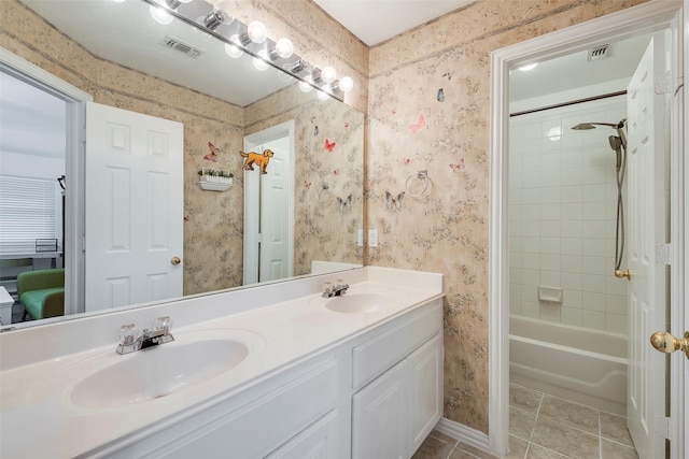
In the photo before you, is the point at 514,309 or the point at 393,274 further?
the point at 514,309

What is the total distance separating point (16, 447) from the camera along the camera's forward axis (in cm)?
51

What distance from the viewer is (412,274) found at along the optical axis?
187cm

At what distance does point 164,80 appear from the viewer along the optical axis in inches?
44.3

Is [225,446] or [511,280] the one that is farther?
[511,280]

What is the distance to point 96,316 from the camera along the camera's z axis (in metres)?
0.94

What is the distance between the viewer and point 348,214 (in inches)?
78.7

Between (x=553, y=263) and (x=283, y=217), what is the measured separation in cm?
253

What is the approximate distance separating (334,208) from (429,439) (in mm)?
1437

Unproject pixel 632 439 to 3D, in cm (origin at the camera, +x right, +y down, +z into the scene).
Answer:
(159, 116, 167)

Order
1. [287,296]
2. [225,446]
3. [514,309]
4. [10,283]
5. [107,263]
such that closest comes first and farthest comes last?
[225,446], [10,283], [107,263], [287,296], [514,309]

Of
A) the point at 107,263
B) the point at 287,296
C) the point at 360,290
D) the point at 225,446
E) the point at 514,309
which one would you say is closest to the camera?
the point at 225,446

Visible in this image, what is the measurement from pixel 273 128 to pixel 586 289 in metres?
2.83

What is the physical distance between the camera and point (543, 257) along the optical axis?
2799 millimetres

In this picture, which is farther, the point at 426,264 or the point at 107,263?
the point at 426,264

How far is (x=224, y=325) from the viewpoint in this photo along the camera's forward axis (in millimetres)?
1163

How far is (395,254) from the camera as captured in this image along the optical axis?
197cm

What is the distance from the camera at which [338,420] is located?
103 cm

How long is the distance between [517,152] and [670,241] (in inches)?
74.5

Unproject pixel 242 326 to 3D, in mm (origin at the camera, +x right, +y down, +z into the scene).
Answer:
(-386, 367, 1150)

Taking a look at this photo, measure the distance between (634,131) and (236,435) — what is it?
2.25 meters

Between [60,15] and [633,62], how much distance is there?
320cm

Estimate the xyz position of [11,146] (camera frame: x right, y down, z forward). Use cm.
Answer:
(-91, -23, 83)
